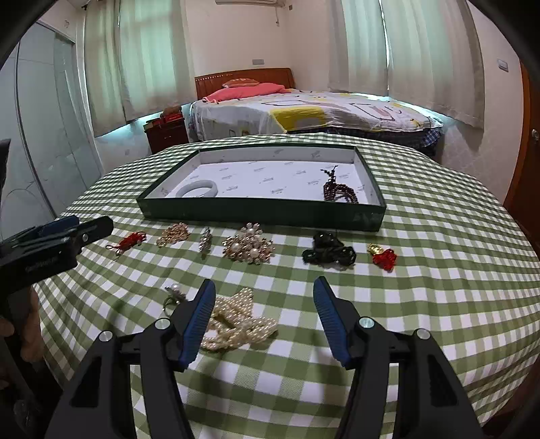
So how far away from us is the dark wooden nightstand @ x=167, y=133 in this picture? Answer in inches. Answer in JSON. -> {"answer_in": 75.0}
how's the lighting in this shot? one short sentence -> The scene is bright and evenly lit.
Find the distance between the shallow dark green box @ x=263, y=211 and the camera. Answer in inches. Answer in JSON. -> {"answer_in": 8.9}
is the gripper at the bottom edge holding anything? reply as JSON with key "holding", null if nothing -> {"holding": null}
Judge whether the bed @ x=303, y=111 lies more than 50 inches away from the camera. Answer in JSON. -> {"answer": false}
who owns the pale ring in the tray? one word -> Unknown
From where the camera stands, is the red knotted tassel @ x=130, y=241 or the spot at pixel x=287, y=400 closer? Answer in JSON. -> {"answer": "spot at pixel x=287, y=400"}
